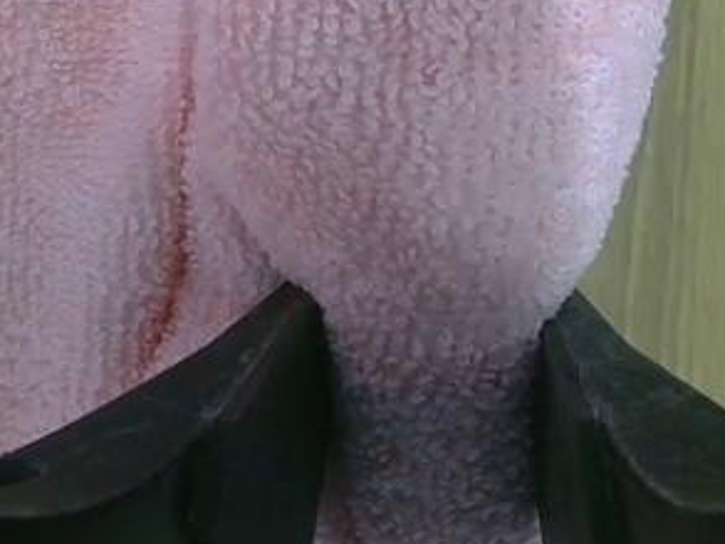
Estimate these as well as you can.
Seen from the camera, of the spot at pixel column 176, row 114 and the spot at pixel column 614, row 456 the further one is the spot at pixel column 176, row 114.
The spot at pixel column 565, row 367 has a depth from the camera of 104 millimetres.
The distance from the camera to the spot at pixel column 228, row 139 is 130 millimetres.
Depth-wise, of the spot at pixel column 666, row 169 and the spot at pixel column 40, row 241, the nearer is the spot at pixel column 40, row 241.
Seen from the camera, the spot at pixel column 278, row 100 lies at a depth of 124 millimetres.
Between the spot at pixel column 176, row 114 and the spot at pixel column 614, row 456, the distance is 89 millimetres.
